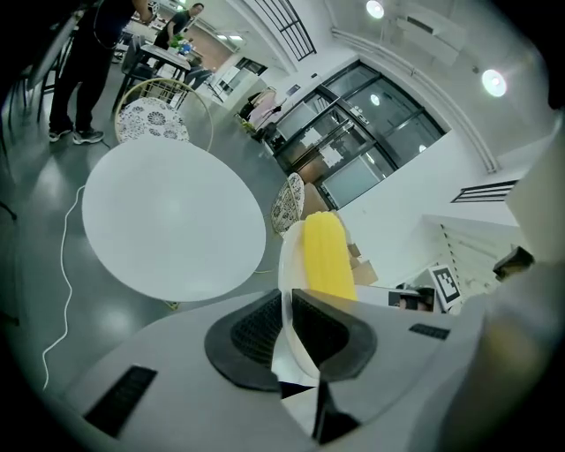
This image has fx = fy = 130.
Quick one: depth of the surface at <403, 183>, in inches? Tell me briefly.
In camera coordinates, the surface at <403, 183> has a depth of 93.9in.
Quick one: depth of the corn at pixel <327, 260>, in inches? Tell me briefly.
In camera coordinates, the corn at pixel <327, 260> has a depth of 5.2in.
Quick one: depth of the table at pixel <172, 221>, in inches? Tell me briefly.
In camera coordinates, the table at pixel <172, 221> has a depth of 9.2in.
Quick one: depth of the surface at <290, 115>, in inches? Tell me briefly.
In camera coordinates, the surface at <290, 115> has a depth of 139.0in.
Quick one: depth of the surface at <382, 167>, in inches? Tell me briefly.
In camera coordinates, the surface at <382, 167> has a depth of 110.8in.
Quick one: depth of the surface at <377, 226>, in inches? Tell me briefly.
In camera coordinates, the surface at <377, 226> has a depth of 107.6in.
